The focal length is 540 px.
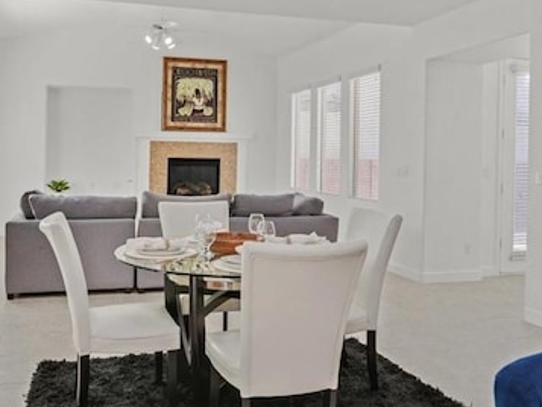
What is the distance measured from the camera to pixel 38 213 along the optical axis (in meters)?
4.55

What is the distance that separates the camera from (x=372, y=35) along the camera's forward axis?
6.35 meters

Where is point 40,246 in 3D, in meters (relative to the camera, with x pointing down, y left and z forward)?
(0.37, 1.96, 4.44)

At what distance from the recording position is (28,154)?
7629mm

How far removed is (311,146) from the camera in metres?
7.87

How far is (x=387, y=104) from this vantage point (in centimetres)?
608

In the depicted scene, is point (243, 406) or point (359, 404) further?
point (359, 404)

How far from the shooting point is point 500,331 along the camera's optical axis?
13.8 feet

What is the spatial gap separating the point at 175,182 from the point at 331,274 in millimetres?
6854

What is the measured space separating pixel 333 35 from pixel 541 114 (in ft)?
11.6

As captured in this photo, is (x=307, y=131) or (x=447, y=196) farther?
(x=307, y=131)

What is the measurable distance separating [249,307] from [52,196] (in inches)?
132

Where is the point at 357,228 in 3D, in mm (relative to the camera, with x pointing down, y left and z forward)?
(141, -503, 3329)

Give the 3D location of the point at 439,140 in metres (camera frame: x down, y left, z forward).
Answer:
(-0.64, -1.64, 5.54)

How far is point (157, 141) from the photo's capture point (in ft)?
27.3

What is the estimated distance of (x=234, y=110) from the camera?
8774mm

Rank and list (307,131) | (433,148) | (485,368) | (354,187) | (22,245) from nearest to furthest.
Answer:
(485,368) → (22,245) → (433,148) → (354,187) → (307,131)

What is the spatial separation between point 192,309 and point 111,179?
6408 mm

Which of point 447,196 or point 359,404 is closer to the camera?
point 359,404

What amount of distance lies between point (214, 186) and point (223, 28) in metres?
2.54

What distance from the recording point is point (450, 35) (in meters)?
5.10

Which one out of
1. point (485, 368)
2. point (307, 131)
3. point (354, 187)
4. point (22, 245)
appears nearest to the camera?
point (485, 368)

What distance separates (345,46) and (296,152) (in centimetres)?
204
